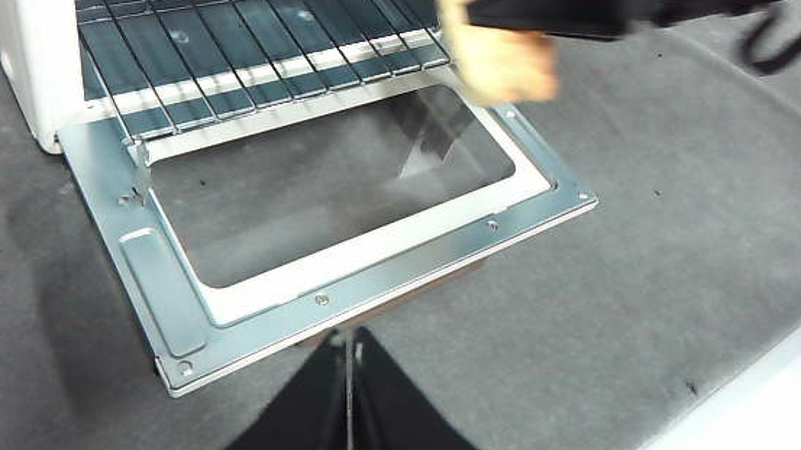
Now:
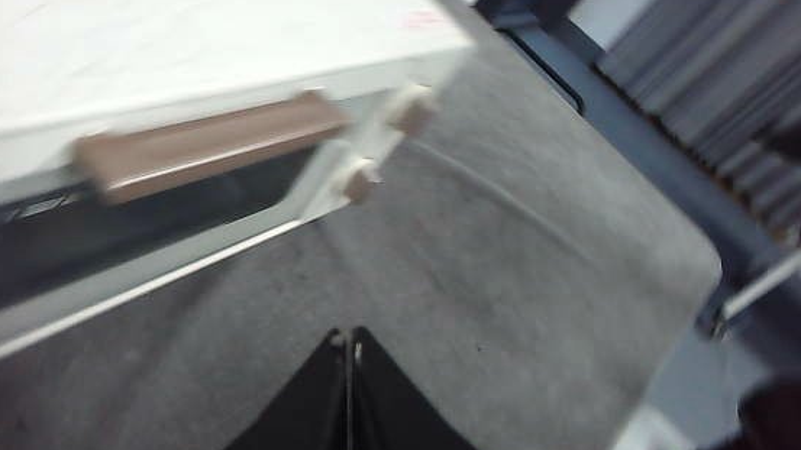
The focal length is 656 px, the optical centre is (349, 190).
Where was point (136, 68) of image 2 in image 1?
out of view
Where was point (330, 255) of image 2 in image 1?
hidden
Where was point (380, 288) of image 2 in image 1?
[545, 126]
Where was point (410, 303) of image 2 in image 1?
[579, 142]
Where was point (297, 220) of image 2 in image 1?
hidden
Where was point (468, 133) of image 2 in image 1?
out of view
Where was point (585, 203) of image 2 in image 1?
out of view
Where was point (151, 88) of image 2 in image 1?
out of view
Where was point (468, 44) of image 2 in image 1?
out of view
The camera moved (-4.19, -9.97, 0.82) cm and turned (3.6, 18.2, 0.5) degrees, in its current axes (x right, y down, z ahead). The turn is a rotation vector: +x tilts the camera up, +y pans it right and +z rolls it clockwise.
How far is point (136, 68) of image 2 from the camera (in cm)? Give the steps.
Same point in image 1: out of view, so can't triangulate
Depth: about 26.1 cm
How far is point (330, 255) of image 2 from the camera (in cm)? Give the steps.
Same point in image 1: hidden, so can't triangulate
Depth: about 54.4 cm
